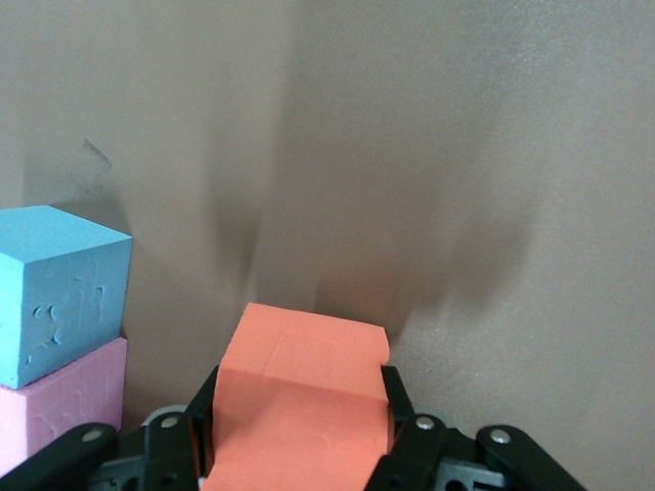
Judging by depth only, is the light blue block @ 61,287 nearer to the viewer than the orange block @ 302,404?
No.

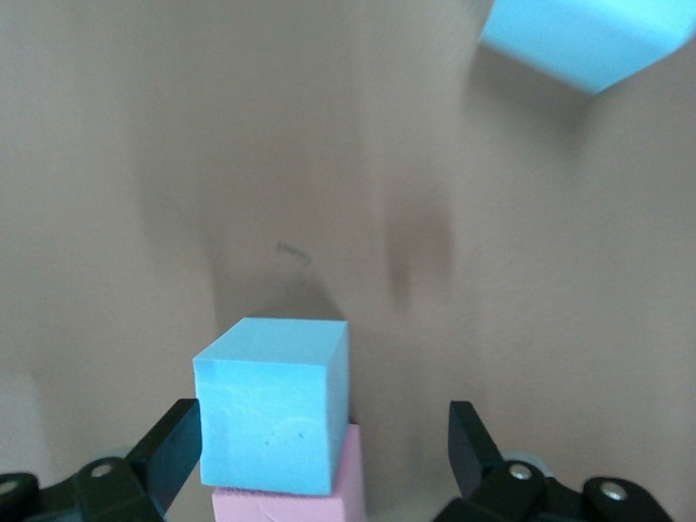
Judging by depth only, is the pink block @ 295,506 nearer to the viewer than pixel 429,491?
Yes.

